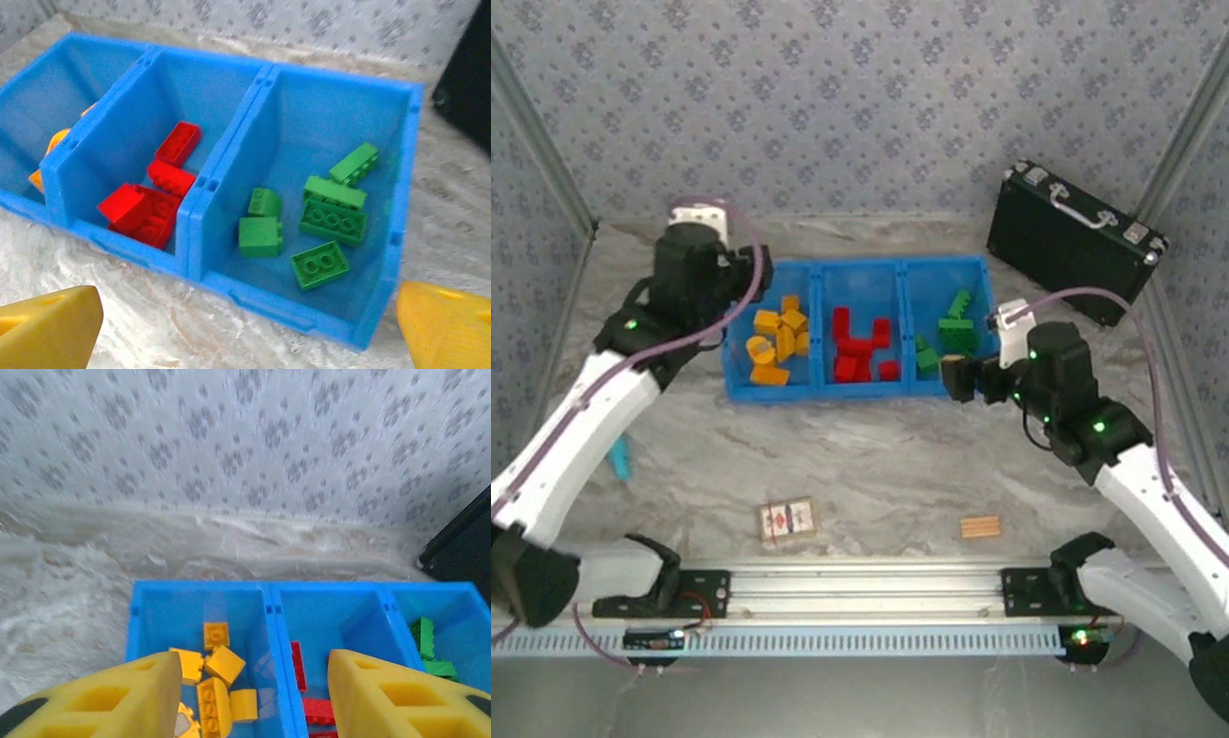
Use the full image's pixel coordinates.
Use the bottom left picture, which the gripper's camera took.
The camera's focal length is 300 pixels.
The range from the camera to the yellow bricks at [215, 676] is 37.1 cm.
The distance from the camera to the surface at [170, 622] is 38.0 cm.
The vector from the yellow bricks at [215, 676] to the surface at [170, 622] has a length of 8.8 cm.
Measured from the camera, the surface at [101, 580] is 43.8 cm away.
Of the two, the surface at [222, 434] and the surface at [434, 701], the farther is the surface at [222, 434].
